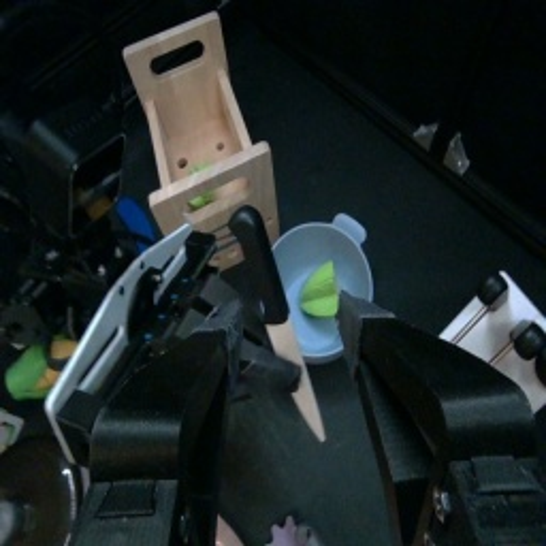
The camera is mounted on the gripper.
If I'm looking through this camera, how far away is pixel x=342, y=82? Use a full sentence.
From the viewpoint of this photo, pixel x=342, y=82 is 56.8 cm away.
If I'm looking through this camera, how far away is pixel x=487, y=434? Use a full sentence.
From the viewpoint of this photo, pixel x=487, y=434 is 7.1 cm away.
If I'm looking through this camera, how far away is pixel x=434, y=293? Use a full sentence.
From the viewpoint of this photo, pixel x=434, y=293 is 41.9 cm away.
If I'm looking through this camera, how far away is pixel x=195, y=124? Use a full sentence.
From the viewpoint of this photo, pixel x=195, y=124 is 56.0 cm away.
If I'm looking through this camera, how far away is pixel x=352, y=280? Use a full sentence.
From the viewpoint of this photo, pixel x=352, y=280 is 40.9 cm away.
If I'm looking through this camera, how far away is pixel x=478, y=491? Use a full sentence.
From the viewpoint of this photo, pixel x=478, y=491 is 6.8 cm away.
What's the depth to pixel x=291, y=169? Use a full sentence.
In this image, the depth of pixel x=291, y=169 is roughly 52.8 cm.
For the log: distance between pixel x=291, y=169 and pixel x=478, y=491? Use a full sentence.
Pixel x=291, y=169 and pixel x=478, y=491 sit about 48.6 cm from each other.
